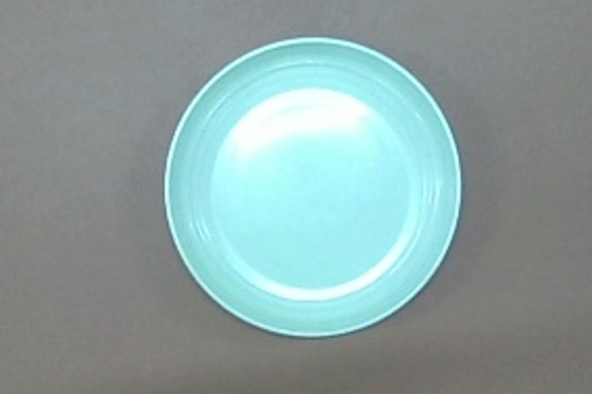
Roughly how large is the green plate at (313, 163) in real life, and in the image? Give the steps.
Physical size ~ 19.9 cm
Opposite edges: (312, 38), (312, 336)
Size in the image = 336 - 38 = 298 px
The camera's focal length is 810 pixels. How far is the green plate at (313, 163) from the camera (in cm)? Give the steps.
Distance = focal length * physical size / size in the image = 810 * 19.9 / 298 = 54.1 cm
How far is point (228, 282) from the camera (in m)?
0.559
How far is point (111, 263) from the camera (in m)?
0.573
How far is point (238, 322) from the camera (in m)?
0.578
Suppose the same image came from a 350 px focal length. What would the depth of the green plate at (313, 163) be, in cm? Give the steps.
Distance = focal length * physical size / size in the image = 350 * 19.9 / 298 = 23.4 cm
